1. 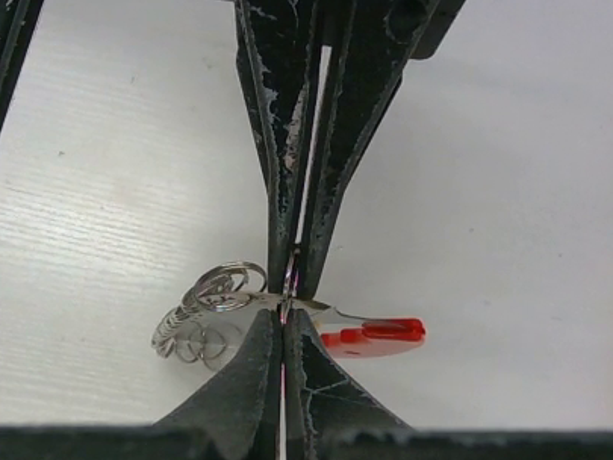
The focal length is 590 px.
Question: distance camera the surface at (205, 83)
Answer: 33.7 cm.

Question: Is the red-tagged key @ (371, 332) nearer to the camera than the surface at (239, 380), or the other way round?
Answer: The surface at (239, 380).

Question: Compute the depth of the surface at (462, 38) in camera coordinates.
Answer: 38.2 cm.

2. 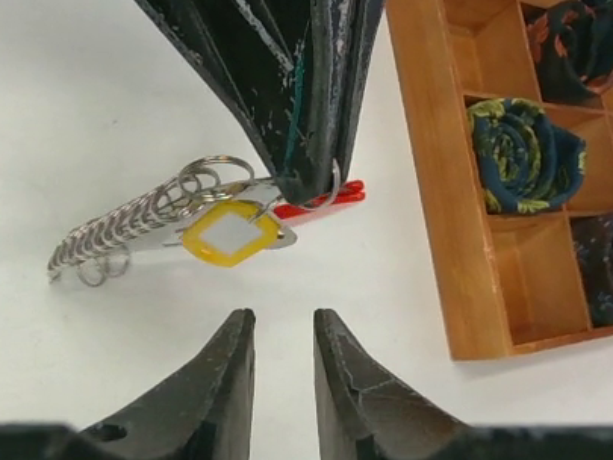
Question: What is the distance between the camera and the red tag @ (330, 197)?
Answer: 15.8 cm.

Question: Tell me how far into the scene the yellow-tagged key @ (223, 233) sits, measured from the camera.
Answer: 18.7 cm.

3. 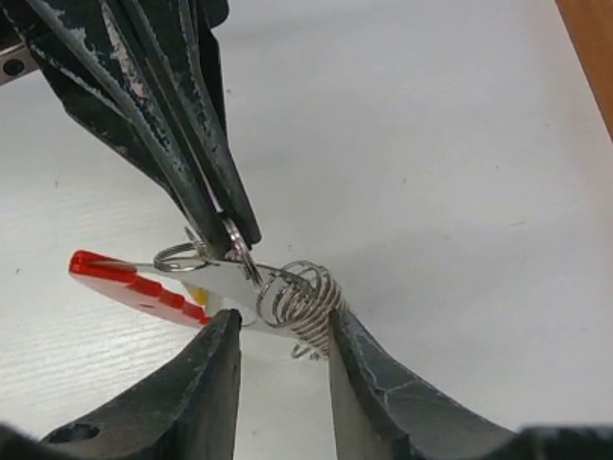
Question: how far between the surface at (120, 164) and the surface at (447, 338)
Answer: 22.0 cm.

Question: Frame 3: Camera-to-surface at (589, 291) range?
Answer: 33.3 cm.

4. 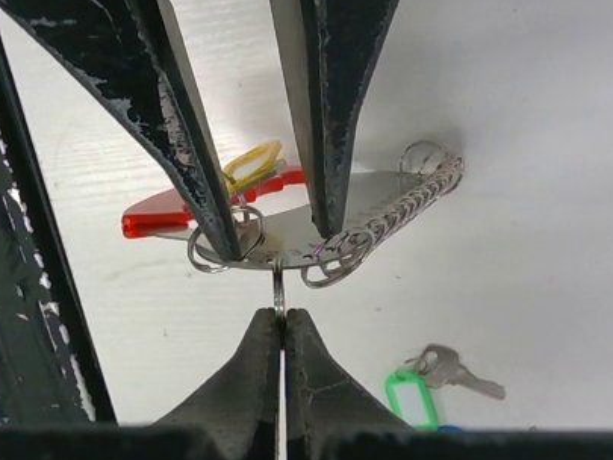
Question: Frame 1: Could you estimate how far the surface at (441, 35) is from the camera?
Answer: 17.3 cm.

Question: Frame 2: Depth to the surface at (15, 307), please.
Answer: 26.4 cm.

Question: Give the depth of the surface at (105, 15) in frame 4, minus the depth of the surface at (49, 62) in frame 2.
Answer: -22.0 cm.

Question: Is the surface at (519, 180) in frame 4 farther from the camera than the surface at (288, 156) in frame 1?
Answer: Yes.

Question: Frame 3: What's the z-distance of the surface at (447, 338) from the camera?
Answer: 32.1 cm.

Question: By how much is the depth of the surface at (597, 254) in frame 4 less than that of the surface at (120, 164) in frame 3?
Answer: 8.1 cm.

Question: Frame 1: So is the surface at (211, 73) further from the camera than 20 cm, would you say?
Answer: Yes.

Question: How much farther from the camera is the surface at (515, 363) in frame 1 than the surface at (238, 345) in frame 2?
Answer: 21.6 cm.

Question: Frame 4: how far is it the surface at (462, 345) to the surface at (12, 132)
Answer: 24.9 cm.

